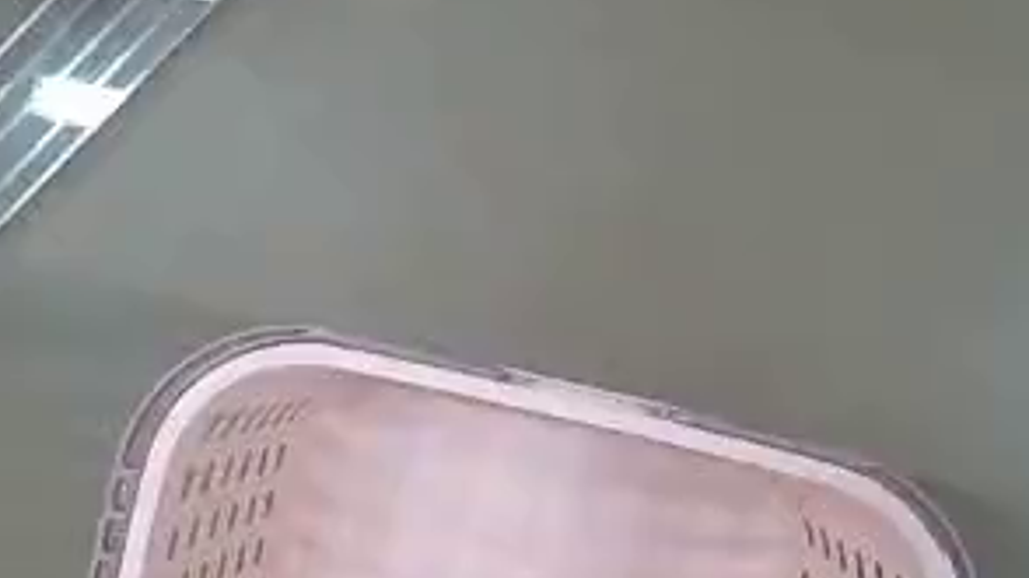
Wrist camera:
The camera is 24.7 inches above the tabletop.
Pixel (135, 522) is 7.0 inches above the tabletop.
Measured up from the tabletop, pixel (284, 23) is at 0.0 inches.
